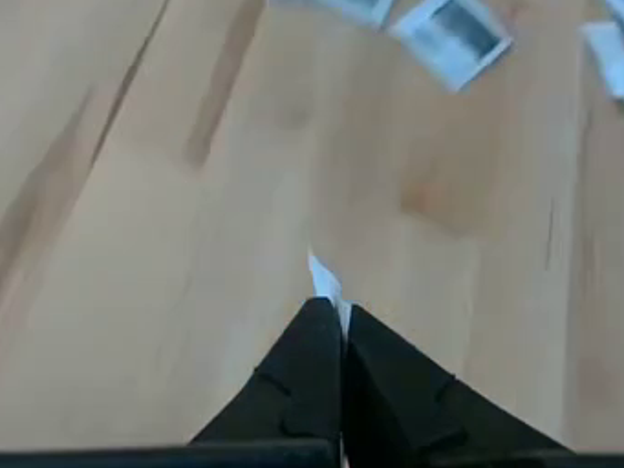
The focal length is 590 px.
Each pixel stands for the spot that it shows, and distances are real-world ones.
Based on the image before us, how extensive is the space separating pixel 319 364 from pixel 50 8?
252 millimetres

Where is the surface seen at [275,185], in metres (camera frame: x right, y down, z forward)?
(-0.016, -0.021, 0.261)

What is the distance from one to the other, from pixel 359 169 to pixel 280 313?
7.9 cm

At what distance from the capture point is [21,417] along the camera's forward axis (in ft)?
0.67

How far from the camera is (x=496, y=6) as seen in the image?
0.34 meters

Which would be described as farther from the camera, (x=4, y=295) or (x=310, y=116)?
(x=310, y=116)

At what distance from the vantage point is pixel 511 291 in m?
0.27

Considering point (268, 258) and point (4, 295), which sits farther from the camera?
point (268, 258)

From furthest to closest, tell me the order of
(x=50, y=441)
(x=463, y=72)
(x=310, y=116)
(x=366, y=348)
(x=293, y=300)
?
(x=463, y=72)
(x=310, y=116)
(x=293, y=300)
(x=50, y=441)
(x=366, y=348)

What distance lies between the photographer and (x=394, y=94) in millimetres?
295

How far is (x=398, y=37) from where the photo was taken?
0.31m

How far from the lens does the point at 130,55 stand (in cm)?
26.6

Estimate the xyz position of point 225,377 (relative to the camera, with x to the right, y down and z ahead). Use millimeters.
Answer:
(-33, 55, 226)

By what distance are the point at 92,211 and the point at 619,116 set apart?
27.7 cm

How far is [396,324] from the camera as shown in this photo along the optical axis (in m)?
0.25

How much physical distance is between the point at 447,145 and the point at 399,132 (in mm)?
25

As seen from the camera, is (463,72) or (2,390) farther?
(463,72)

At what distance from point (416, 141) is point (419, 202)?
32 mm

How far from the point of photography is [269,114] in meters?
0.27

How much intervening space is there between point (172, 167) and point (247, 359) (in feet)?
0.29

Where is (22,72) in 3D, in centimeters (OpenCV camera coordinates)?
(-12.6, -7.0, 25.0)

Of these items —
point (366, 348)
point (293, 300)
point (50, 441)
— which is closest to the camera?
point (366, 348)

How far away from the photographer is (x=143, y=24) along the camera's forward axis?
0.899 feet
